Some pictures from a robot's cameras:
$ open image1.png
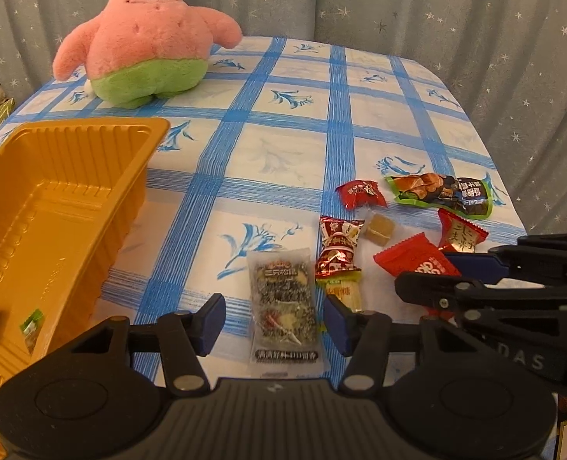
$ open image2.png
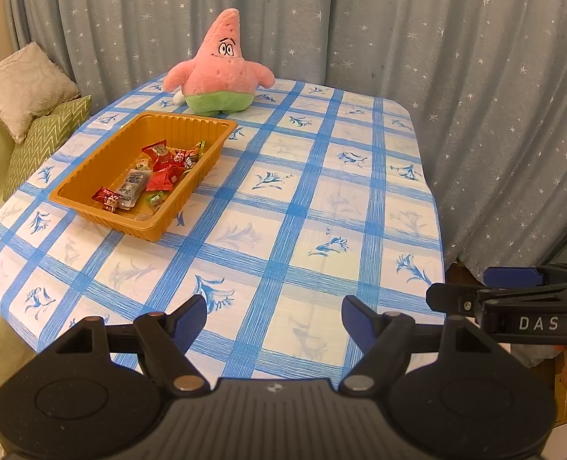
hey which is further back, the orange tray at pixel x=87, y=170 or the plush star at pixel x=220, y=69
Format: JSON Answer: {"answer": "plush star"}
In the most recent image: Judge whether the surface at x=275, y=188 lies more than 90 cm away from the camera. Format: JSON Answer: {"answer": false}
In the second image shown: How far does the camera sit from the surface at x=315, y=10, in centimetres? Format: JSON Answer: {"answer_cm": 61.1}
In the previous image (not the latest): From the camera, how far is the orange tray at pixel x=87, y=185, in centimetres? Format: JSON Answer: {"answer_cm": 23.7}
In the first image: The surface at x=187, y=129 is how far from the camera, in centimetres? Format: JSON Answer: {"answer_cm": 28.6}
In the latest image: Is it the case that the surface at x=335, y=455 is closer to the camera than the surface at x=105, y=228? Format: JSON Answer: {"answer": true}
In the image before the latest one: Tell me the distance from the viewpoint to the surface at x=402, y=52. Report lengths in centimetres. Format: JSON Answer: {"answer_cm": 50.2}
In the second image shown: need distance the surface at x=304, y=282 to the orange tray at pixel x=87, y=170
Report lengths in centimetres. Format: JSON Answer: {"answer_cm": 37.5}
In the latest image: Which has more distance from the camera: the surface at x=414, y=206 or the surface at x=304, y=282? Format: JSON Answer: {"answer": "surface at x=414, y=206"}
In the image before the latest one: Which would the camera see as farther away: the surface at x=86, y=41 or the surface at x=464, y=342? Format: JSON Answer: {"answer": "surface at x=86, y=41"}
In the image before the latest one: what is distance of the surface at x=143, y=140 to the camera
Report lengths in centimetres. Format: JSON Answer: {"answer_cm": 20.3}
